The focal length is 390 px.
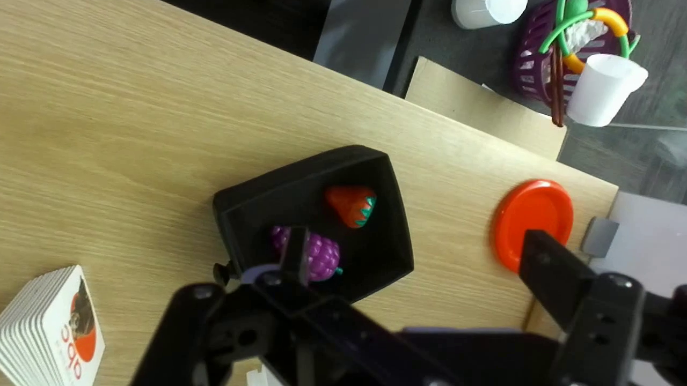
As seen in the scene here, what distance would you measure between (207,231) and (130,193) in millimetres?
77

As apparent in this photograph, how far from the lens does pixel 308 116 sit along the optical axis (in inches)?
15.70

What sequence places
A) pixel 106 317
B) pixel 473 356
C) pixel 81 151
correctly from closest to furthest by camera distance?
pixel 473 356 → pixel 81 151 → pixel 106 317

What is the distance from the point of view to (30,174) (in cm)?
32.6

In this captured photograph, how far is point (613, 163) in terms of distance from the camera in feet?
2.874

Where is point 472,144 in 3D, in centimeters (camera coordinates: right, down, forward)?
(15.7, -6.2, 48.1)

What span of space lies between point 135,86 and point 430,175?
318 millimetres

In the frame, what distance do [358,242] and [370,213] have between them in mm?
62

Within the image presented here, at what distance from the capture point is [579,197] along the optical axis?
0.570m

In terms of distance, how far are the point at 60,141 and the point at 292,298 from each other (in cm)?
32.1

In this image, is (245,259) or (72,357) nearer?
(72,357)

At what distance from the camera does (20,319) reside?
26.6 centimetres

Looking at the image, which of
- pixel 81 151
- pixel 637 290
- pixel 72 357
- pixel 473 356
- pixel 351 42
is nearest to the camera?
pixel 473 356

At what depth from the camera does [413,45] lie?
24.05 inches

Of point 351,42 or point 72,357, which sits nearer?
point 72,357

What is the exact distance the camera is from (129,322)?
0.382 meters

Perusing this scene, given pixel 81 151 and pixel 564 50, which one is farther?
pixel 564 50

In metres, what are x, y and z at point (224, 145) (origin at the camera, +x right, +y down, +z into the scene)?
(-0.113, -0.048, 0.376)

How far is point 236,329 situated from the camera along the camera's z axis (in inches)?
4.37

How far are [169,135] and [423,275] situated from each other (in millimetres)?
336

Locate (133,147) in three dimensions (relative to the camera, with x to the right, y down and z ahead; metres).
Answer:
(-0.185, -0.043, 0.348)

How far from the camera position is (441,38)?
625mm

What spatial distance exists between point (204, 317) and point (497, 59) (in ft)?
2.285
